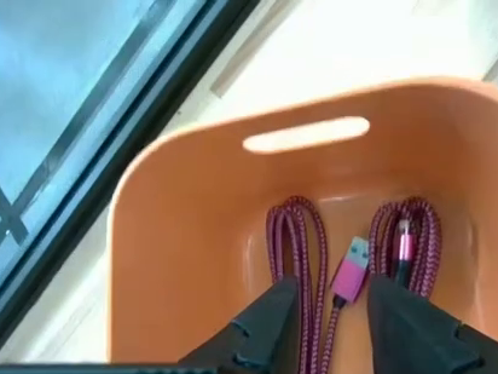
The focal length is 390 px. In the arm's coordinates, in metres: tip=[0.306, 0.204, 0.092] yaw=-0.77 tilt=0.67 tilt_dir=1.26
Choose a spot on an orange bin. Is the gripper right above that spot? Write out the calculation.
Orange bin: pixel (174, 253)
Going straight down, the gripper lands at: (379, 304)
Gap right in the image ≈ -0.081 m
Gap up in the image ≈ 0.022 m
Image right, in the arm's axes = (cos(yaw), sin(yaw)) = (cos(-0.77), sin(-0.77)) = (0.718, -0.696)
Image up, in the arm's axes = (-sin(yaw), cos(yaw)) = (0.696, 0.718)
Move = gap right × image right + gap up × image up = -0.081 × (0.718, -0.696) + 0.022 × (0.696, 0.718) = (-0.043, 0.072) m
Target = tip + move = (0.306, 0.204) + (-0.043, 0.072) = (0.263, 0.276) m
Distance to move = √((-0.043)² + 0.072²) = 0.084 m
Lined up (within 0.02 m)? 0.084 ≥ 0.02, so no
